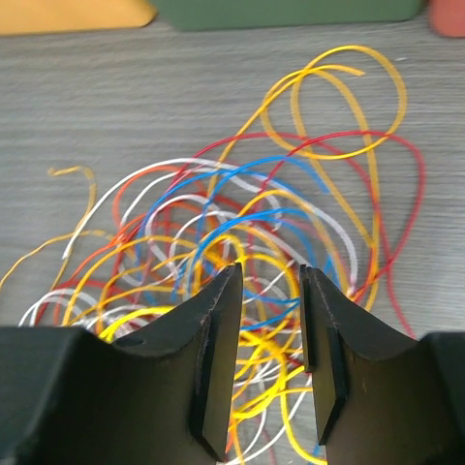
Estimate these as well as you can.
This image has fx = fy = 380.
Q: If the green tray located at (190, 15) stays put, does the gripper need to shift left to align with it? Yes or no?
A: Yes.
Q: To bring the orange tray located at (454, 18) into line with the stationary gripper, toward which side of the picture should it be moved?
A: Left.
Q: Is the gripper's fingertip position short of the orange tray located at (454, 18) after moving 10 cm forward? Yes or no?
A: Yes.
